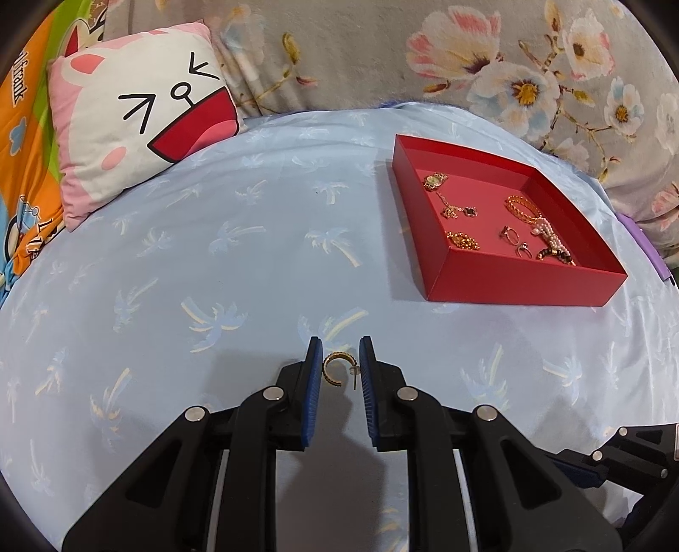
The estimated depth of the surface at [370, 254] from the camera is 0.210 metres.
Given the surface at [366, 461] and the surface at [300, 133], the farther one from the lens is the surface at [300, 133].
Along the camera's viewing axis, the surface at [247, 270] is 0.189 metres out.
